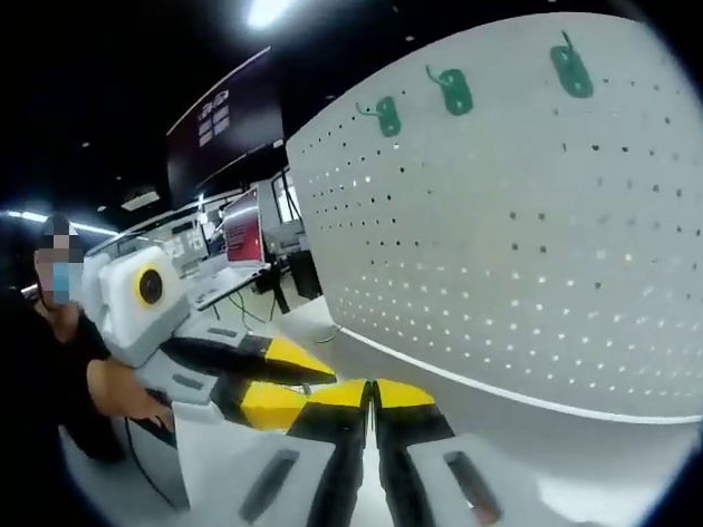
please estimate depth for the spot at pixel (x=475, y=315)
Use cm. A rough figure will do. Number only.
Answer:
21
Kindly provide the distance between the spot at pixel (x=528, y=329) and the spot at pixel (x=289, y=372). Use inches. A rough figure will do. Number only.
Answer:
8
